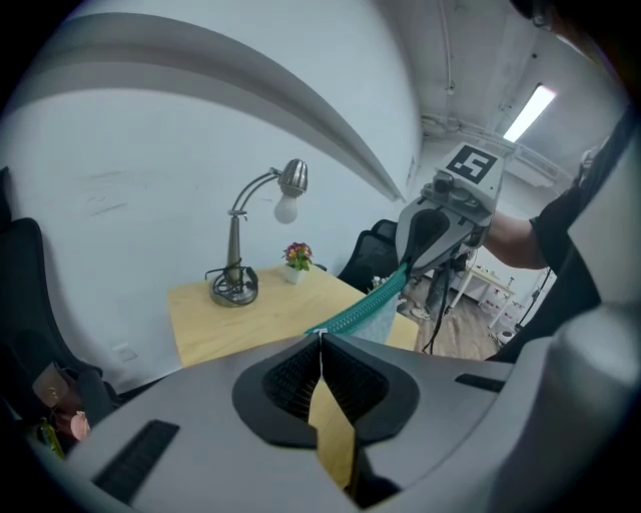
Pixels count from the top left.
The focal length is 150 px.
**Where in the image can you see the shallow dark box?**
I can't find the shallow dark box in this picture.

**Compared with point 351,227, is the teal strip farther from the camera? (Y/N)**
N

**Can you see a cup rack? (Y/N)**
N

